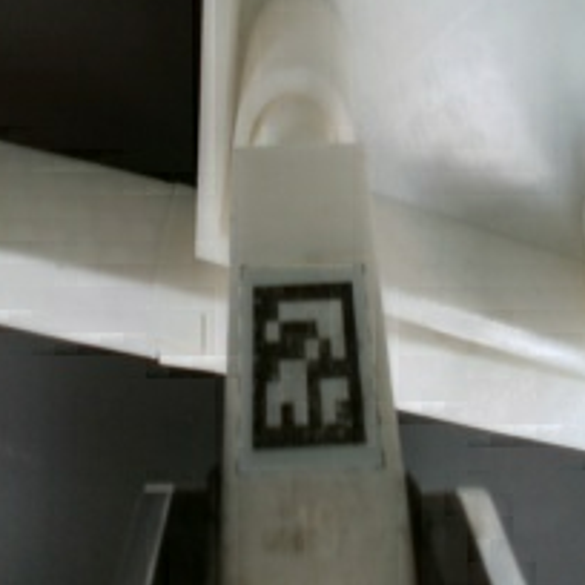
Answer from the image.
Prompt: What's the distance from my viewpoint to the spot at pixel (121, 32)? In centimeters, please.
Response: 14.0 centimetres

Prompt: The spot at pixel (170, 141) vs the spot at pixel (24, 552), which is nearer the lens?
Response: the spot at pixel (170, 141)

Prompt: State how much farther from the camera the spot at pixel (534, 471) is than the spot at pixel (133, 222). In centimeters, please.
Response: 7.0 centimetres

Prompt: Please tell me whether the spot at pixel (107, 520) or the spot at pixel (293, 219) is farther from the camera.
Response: the spot at pixel (107, 520)

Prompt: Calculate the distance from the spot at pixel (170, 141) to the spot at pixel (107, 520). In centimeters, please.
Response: 16.1 centimetres

